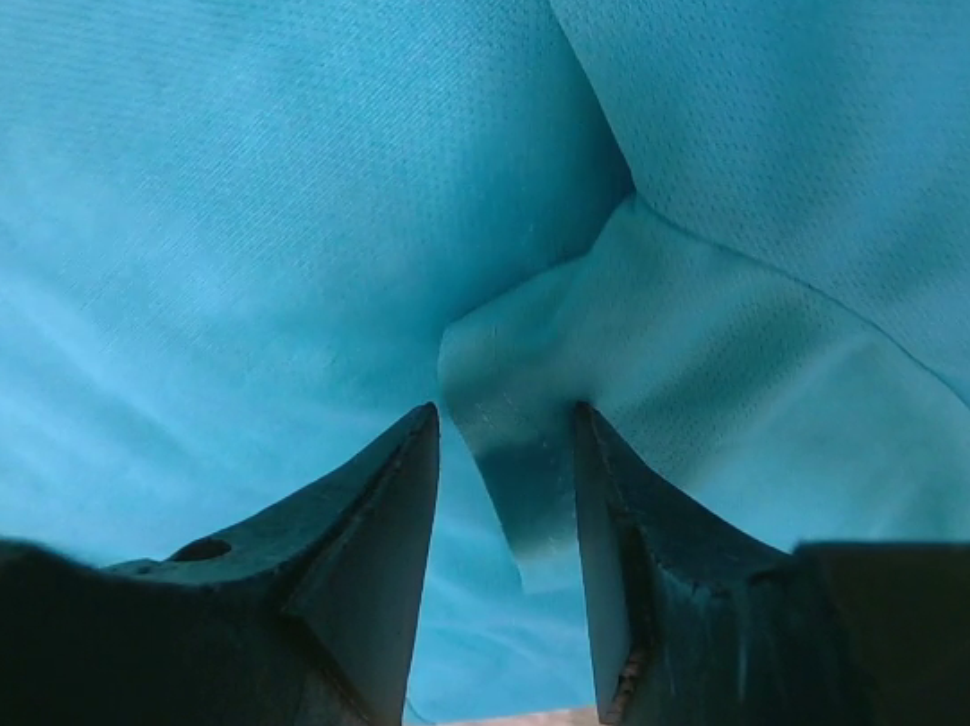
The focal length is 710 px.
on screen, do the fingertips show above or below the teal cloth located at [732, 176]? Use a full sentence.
In the camera image, the fingertips are below the teal cloth located at [732, 176].
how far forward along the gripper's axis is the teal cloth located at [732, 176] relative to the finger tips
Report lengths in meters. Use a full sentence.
To be level with the teal cloth located at [732, 176], the gripper must still advance 0.014 meters.
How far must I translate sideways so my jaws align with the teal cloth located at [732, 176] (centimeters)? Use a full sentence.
The arm's lateral step to align the jaws with the teal cloth located at [732, 176] is 3.9 centimeters to the right.
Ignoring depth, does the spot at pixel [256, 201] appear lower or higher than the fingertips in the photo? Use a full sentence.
The spot at pixel [256, 201] is higher in the photo.
